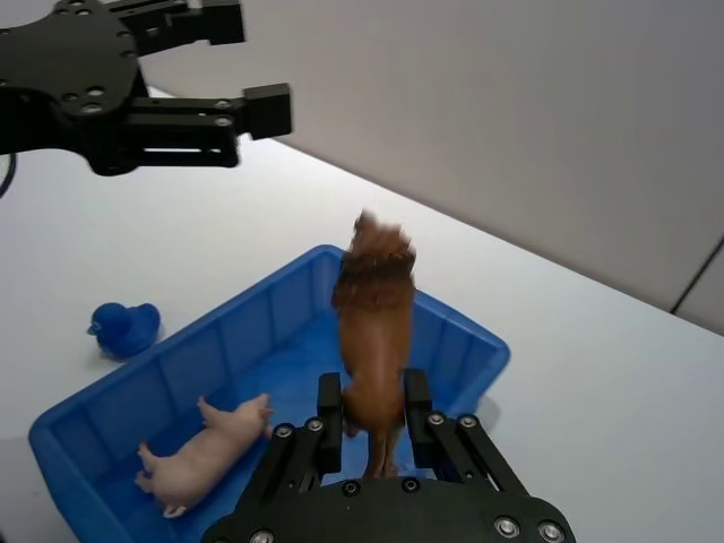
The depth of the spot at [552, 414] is 34.5 centimeters.
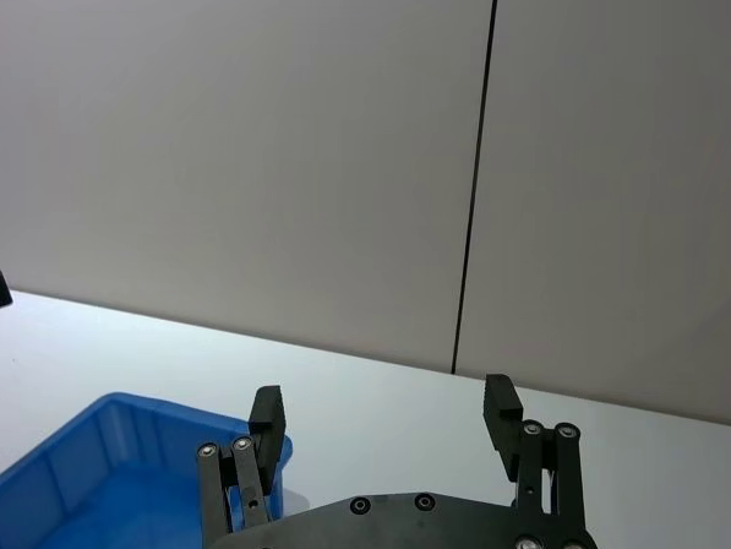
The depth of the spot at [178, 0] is 50.8 centimeters.
